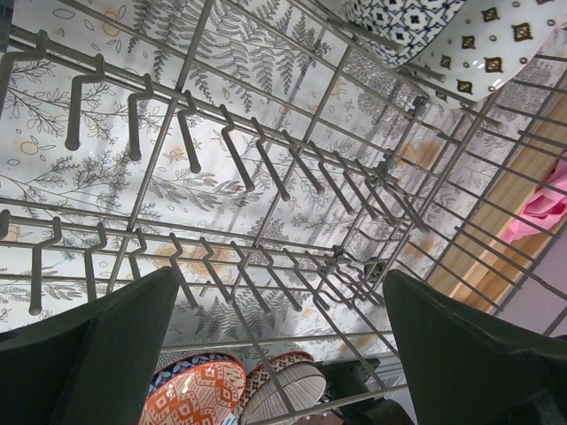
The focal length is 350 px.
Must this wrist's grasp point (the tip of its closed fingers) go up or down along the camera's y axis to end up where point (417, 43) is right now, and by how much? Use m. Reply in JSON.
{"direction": "up", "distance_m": 0.111}

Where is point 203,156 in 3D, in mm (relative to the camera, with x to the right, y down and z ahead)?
(-66, -51, 287)

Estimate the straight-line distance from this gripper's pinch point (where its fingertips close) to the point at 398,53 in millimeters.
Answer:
138

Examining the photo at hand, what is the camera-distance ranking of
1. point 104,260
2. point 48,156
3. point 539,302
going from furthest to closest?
point 539,302 > point 104,260 > point 48,156

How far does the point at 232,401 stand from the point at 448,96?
14.40 inches

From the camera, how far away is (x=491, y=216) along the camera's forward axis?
53.8 cm

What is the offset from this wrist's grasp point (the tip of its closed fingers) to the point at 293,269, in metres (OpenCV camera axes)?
(0.017, 0.043, 0.263)

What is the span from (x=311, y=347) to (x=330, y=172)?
0.994ft

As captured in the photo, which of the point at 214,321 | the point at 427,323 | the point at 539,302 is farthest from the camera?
the point at 539,302

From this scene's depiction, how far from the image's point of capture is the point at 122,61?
8.86 inches

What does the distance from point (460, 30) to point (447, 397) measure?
23.4cm

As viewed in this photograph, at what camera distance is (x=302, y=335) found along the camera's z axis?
1.653ft

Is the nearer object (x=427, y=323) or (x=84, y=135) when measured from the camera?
(x=427, y=323)

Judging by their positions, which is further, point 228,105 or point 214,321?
point 214,321

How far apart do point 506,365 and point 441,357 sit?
1.13 inches

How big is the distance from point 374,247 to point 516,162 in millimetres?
273

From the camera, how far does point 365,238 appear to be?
0.45 meters

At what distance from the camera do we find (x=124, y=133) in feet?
0.81

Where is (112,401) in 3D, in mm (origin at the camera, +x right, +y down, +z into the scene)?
(-48, 52, 97)

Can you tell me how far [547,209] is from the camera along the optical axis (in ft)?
1.72

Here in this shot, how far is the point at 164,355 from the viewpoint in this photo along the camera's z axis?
0.33m

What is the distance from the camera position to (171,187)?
0.944 ft

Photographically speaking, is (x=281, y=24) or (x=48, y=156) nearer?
(x=48, y=156)

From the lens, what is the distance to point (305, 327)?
0.49 m

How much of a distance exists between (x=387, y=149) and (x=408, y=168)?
0.209 feet

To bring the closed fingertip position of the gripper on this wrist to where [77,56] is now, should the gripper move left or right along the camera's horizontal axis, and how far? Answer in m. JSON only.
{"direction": "left", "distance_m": 0.101}

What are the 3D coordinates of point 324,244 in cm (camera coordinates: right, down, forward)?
(5.1, 3.2, 42.1)
